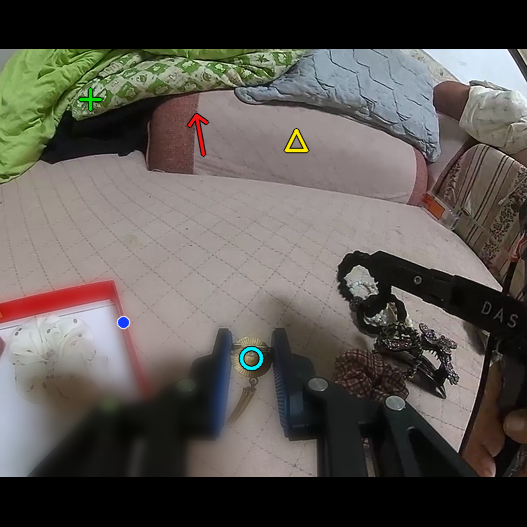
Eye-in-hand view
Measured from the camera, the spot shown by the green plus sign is 35 centimetres away.
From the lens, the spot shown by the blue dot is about 16 centimetres away.
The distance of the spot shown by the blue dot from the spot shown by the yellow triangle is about 49 centimetres.
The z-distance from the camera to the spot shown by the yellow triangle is 50 centimetres.
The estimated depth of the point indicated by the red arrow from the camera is 43 centimetres.
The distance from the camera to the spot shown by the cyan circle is 11 centimetres.
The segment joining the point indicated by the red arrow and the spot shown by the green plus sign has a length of 24 centimetres.
